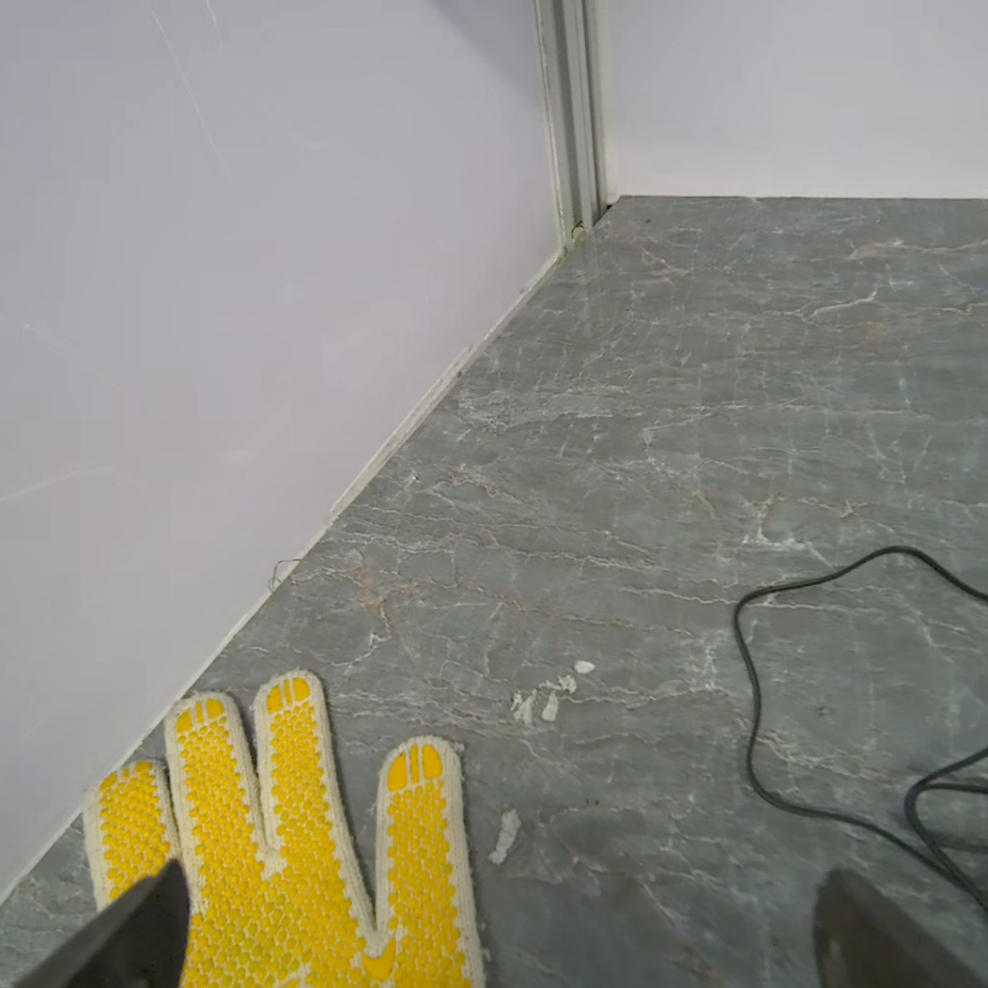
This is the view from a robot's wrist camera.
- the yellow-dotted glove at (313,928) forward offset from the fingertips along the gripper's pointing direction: 7.6 cm
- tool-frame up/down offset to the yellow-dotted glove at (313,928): Down 11.1 cm
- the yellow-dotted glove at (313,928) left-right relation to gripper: Left
